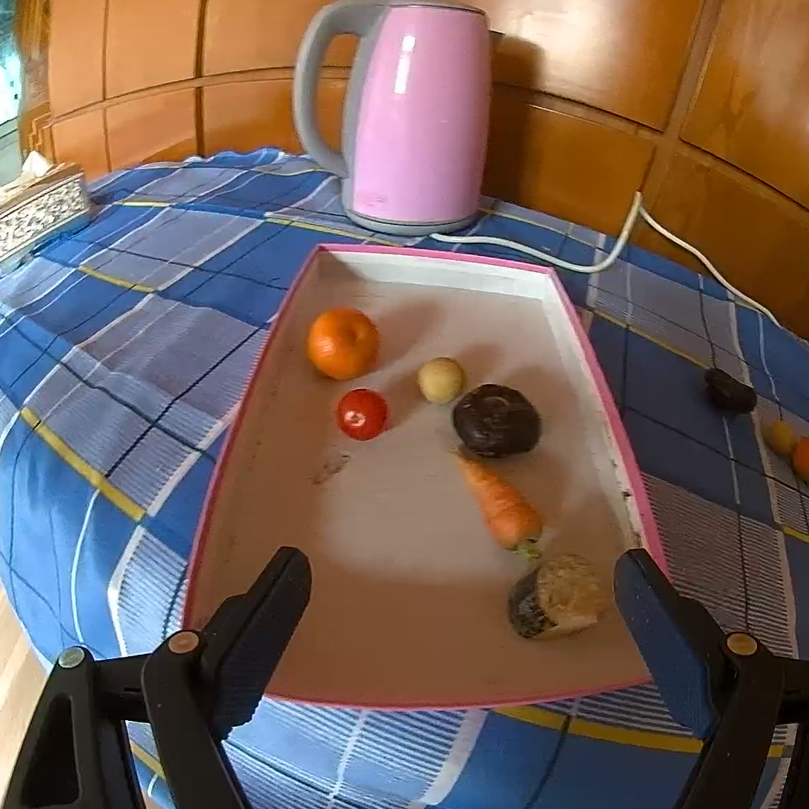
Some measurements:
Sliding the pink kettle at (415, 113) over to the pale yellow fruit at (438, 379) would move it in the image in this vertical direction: down.
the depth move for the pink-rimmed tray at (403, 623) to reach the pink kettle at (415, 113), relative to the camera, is farther
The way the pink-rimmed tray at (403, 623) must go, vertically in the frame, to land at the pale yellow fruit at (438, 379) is up.
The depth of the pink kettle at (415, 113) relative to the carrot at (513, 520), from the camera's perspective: farther.
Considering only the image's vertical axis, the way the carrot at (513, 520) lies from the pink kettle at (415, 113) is down.
